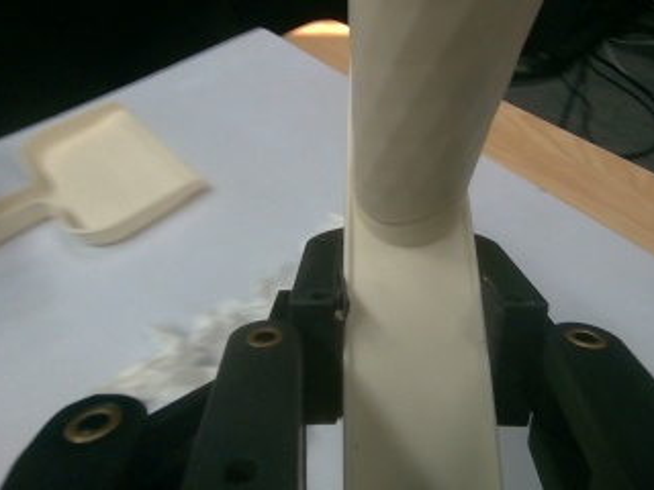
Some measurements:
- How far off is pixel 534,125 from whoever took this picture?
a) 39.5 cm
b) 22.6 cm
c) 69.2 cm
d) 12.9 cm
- a) 39.5 cm
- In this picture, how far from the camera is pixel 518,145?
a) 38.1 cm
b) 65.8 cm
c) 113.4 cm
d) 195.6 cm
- a) 38.1 cm
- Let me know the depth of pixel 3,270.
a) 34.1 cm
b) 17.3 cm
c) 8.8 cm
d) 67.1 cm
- a) 34.1 cm
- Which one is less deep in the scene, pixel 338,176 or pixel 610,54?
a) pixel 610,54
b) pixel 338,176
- b) pixel 338,176
